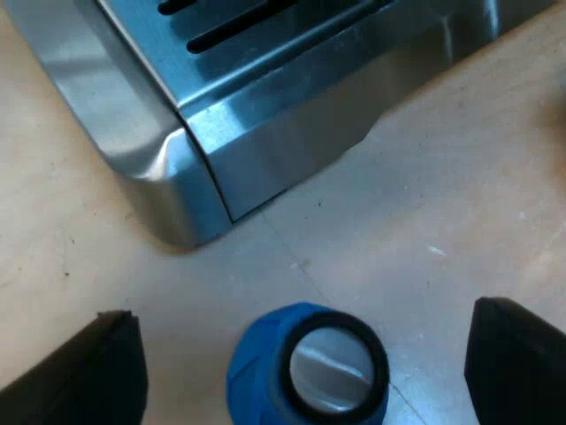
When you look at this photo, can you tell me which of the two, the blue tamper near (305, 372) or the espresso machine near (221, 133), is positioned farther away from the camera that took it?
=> The espresso machine
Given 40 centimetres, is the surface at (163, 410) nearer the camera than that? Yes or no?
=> Yes
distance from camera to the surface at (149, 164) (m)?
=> Approx. 0.15 metres
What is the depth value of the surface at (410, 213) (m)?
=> Approx. 0.20 metres
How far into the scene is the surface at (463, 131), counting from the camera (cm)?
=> Approx. 22 centimetres
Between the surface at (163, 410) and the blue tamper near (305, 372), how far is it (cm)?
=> Approx. 8 centimetres
